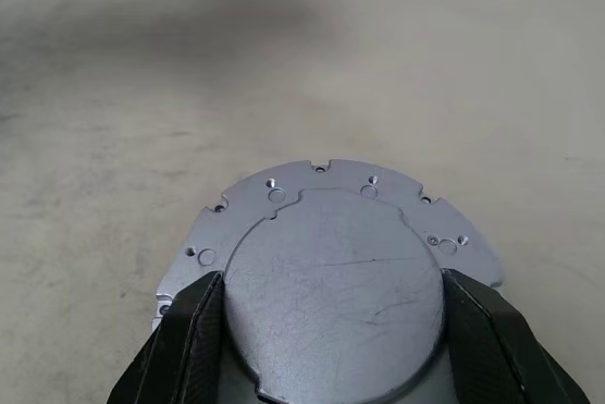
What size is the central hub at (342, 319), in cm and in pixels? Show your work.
Actual size ≈ 5.2 cm
Edge pixels: (289, 204), (381, 402)
Size in pixels = √((381 − 289)² + (402 − 204)²) = 218 px
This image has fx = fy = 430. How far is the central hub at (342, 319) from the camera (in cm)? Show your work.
Depth = focal length × actual size ÷ size in pixels = 430 × 5.2 ÷ 218 = 10.3 cm
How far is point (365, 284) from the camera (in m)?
0.100
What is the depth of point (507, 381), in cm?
6.9
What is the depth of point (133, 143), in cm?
16.6
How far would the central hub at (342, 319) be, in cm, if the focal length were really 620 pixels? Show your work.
Depth = focal length × actual size ÷ size in pixels = 620 × 5.2 ÷ 218 = 14.8 cm
